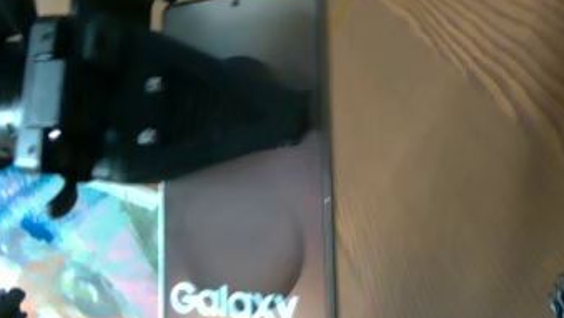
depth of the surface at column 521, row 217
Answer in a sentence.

The camera is 13 inches from the surface at column 521, row 217.

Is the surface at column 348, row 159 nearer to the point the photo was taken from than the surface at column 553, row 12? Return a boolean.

False

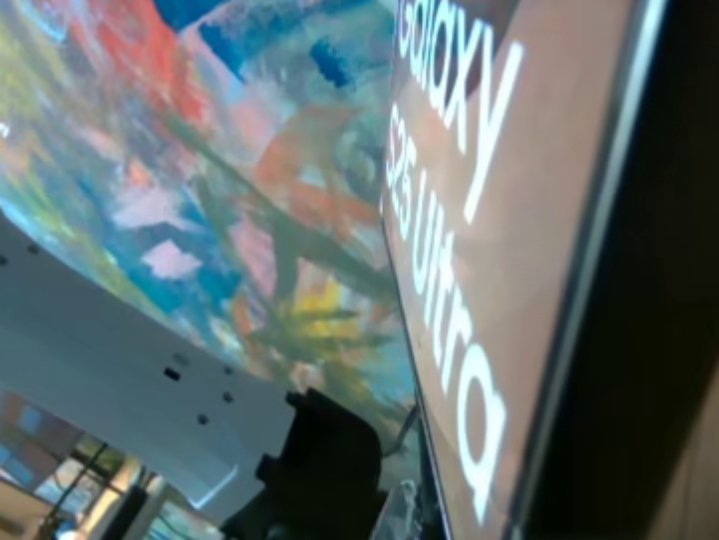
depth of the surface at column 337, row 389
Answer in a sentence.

The camera is 56 inches from the surface at column 337, row 389.

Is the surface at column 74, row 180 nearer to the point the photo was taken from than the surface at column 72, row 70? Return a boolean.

False

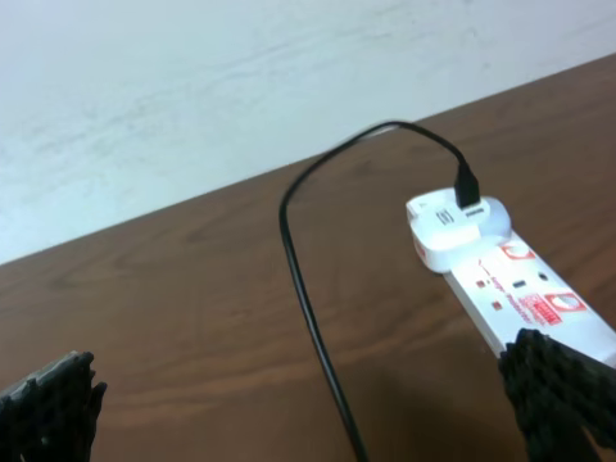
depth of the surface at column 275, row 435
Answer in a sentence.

The camera is 11 inches from the surface at column 275, row 435.

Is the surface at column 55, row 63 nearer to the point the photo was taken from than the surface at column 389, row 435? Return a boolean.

False

